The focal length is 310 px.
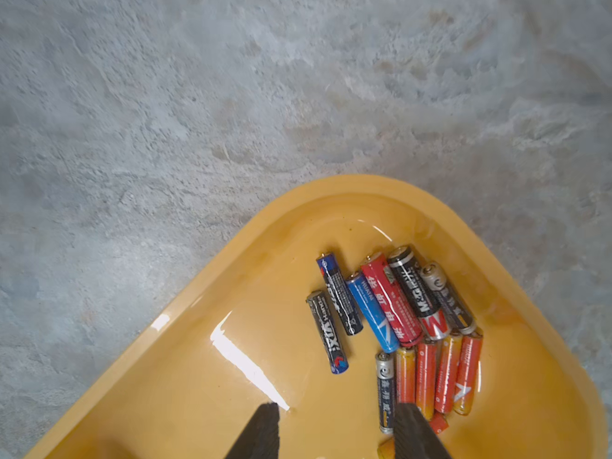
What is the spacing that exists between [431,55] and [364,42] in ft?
0.12

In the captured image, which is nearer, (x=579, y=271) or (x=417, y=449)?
(x=417, y=449)

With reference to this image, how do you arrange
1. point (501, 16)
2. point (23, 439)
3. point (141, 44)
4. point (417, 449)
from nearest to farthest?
1. point (417, 449)
2. point (501, 16)
3. point (141, 44)
4. point (23, 439)

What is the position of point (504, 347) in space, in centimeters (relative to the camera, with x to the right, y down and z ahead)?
(10.8, 6.0, 15.7)

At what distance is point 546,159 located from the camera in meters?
0.16

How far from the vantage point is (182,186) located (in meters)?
0.18

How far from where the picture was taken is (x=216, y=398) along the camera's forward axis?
187 mm

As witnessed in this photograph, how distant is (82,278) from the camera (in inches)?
7.49

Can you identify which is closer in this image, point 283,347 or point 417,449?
point 417,449

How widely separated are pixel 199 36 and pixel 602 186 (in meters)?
0.23

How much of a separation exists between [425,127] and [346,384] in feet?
0.46

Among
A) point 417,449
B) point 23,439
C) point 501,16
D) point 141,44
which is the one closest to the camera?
point 417,449

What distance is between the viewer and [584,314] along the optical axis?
163 mm

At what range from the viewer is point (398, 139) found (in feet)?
0.54

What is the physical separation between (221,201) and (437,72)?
0.432 ft

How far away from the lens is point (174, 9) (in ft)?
0.56

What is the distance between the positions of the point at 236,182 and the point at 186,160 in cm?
2.9

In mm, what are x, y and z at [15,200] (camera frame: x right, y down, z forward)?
(-158, -15, 189)

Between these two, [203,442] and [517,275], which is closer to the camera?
[517,275]

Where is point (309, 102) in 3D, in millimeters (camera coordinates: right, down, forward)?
(3, -63, 168)

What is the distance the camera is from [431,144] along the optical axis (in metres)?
0.16

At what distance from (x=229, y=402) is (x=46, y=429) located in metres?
0.11

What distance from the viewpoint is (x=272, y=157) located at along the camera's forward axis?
0.566 ft
